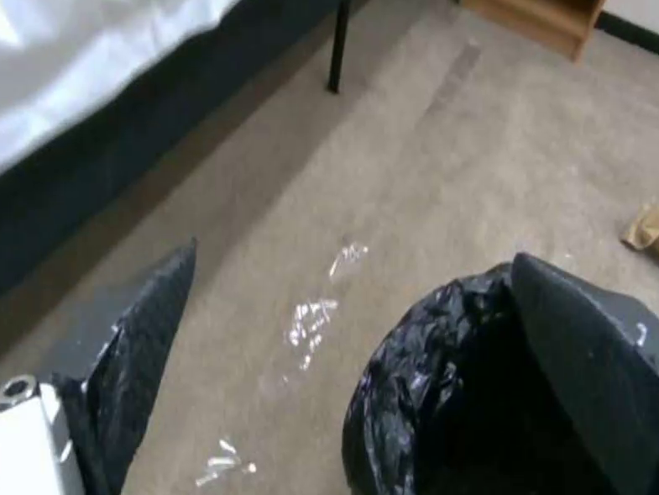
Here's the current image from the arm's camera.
Query: What depth would a depth sensor at the camera report for pixel [330, 364], in cm?
Result: 56.8 cm.
Query: What's the straight distance from pixel [319, 231] over to pixel [253, 132], in cm?
Result: 23.1 cm.
Query: How far is pixel [353, 71] beyond pixel [169, 431] as seen from the camera, in cm?
Result: 53.4 cm.
Query: please estimate depth for pixel [319, 231]
(in cm)
Result: 70.2 cm.
